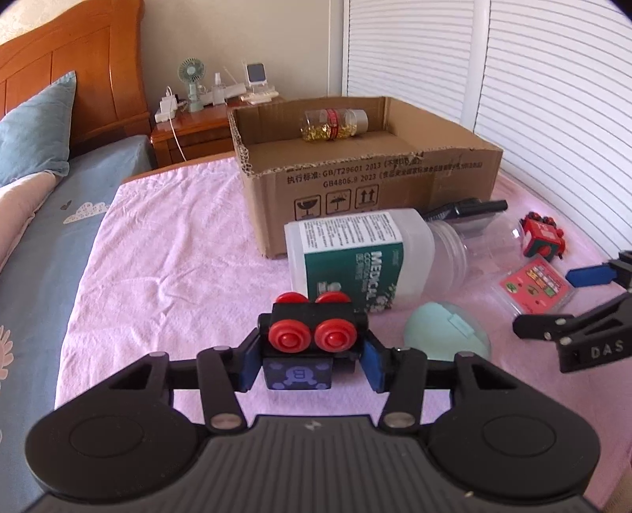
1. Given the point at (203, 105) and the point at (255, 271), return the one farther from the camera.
Comparing how far the point at (203, 105) and the point at (255, 271) are from the camera, the farther is the point at (203, 105).
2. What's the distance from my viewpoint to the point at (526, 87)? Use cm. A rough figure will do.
The z-distance from the camera to the point at (526, 87) is 40 cm.
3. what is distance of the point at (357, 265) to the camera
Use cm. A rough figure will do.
The distance between the lens and the point at (357, 265) is 16 cm.
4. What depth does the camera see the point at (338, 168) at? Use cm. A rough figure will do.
The distance from the camera to the point at (338, 168) comes out to 20 cm.
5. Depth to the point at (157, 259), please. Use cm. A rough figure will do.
Relative to the camera, the point at (157, 259) sits at a depth of 24 cm.
